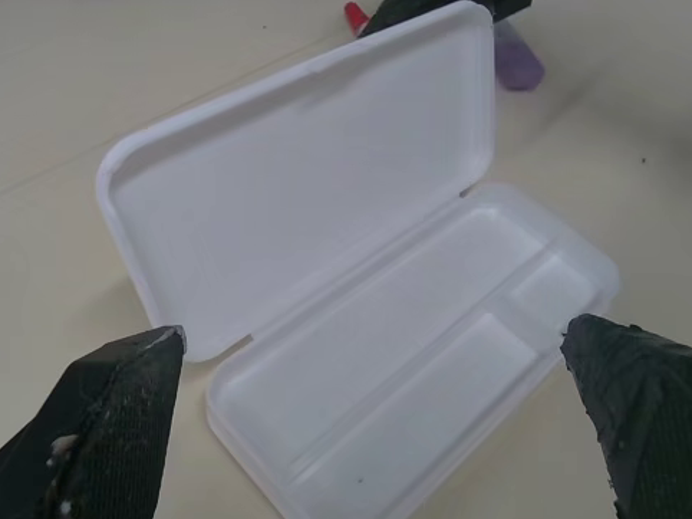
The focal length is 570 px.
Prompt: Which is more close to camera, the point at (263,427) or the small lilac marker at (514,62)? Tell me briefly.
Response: That would be the point at (263,427).

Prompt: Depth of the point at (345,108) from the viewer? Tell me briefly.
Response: Estimated at 9.0 inches.

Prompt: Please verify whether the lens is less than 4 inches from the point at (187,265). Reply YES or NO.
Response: NO

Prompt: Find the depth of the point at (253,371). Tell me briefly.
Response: It's roughly 9.2 inches from the lens.

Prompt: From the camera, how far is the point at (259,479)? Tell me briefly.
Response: Looks like 8.2 inches.

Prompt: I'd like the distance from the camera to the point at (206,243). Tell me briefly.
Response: 8.1 inches from the camera.

